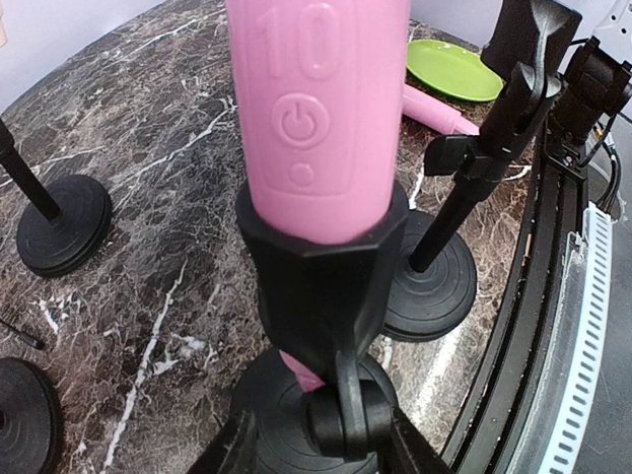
The picture puts the spot at [587, 56] at a depth of 0.280 m.
From the lens, the spot at [46, 150] is about 0.325 m away.
From where the picture was taken, the spot at [464, 280] is about 0.259 m away.
Measured from the camera, the closer of the spot at [523, 100] and the spot at [148, 395] is the spot at [523, 100].
Of the spot at [287, 412] and the spot at [360, 178], the one with the larger depth is the spot at [287, 412].
The distance of the spot at [148, 395] from the spot at [464, 280] is about 0.254 m.
